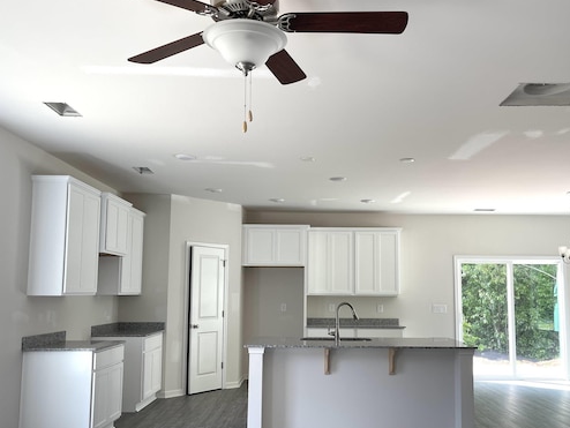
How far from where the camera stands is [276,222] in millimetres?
9013

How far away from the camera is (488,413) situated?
20.5ft

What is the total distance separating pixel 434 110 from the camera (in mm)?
3951

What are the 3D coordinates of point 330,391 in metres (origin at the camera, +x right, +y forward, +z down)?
(0.44, 5.16, 1.71)

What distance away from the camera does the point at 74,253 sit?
17.1 ft

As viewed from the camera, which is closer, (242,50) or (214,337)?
(242,50)

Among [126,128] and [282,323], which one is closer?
[126,128]

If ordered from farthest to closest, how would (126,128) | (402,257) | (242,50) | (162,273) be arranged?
(402,257) → (162,273) → (126,128) → (242,50)

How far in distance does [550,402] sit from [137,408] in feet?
17.2

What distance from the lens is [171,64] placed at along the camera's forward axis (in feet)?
10.9

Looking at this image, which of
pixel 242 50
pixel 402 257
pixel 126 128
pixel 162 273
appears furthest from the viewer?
pixel 402 257

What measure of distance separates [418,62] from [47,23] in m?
1.99

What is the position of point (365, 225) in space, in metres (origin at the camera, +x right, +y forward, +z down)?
(1.32, 8.93, 0.19)

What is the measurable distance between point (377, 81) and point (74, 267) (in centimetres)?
338

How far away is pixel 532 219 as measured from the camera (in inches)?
349

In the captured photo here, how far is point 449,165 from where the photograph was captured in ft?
18.2

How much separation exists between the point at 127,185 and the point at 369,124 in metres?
3.86

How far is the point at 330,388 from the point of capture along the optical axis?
516cm

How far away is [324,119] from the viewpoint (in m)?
4.22

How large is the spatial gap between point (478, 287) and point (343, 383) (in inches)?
177

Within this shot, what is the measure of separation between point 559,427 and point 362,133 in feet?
12.8

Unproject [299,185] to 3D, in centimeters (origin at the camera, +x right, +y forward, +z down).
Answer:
(18, 678, -36)

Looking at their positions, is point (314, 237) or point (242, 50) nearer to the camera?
point (242, 50)
